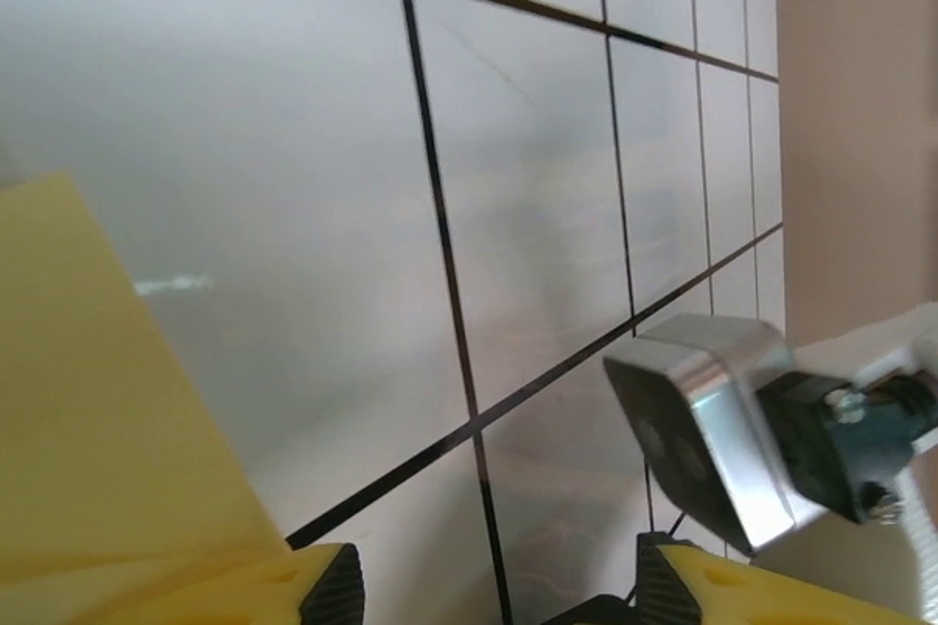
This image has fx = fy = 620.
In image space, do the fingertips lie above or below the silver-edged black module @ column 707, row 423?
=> below
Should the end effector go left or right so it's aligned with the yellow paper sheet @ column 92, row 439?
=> left
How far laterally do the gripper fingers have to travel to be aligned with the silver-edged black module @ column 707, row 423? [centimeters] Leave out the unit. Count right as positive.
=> +3.7
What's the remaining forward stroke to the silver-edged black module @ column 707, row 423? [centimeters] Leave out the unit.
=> 2.5
